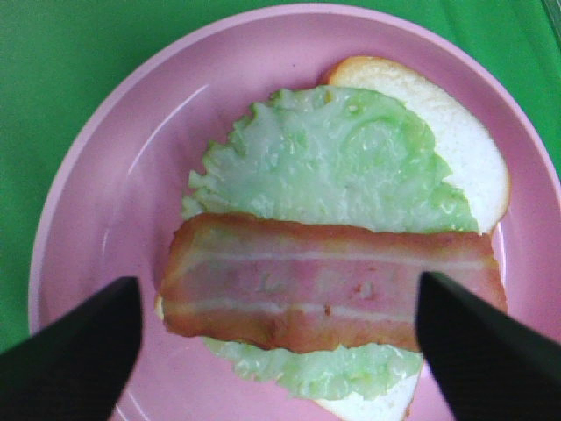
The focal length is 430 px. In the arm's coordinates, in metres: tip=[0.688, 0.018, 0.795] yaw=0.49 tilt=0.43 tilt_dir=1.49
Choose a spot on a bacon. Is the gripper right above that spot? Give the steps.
Bacon: pixel (269, 284)
Spot straight below the gripper: (255, 281)
Error right in the picture ≈ 0.006 m
Error up in the picture ≈ -0.002 m
Picture right, in the arm's axes = (cos(yaw), sin(yaw)) = (cos(0.49), sin(0.49)) = (0.882, 0.471)
Picture up, in the arm's axes = (-sin(yaw), cos(yaw)) = (-0.471, 0.882)
Move = error right × picture right + error up × picture up = 0.006 × (0.882, 0.471) + (-0.002) × (-0.471, 0.882) = (0.006, 0.001) m
Target = tip + move = (0.688, 0.018) + (0.006, 0.001) = (0.694, 0.019) m
Length of the move = √(0.006² + 0.001²) = 0.006 m
Lined up (within 0.02 m)? 0.006 < 0.02, so yes
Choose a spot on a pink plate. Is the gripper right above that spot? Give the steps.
Pink plate: pixel (110, 219)
Spot straight below the gripper: (255, 281)
Error right in the picture ≈ -0.050 m
Error up in the picture ≈ 0.020 m
Picture right, in the arm's axes = (cos(yaw), sin(yaw)) = (cos(0.49), sin(0.49)) = (0.882, 0.471)
Picture up, in the arm's axes = (-sin(yaw), cos(yaw)) = (-0.471, 0.882)
Move = error right × picture right + error up × picture up = -0.050 × (0.882, 0.471) + 0.020 × (-0.471, 0.882) = (-0.054, -0.006) m
Target = tip + move = (0.688, 0.018) + (-0.054, -0.006) = (0.634, 0.012) m
Length of the move = √((-0.054)² + (-0.006)²) = 0.054 m
Lined up (within 0.02 m)? 0.054 ≥ 0.02, so no
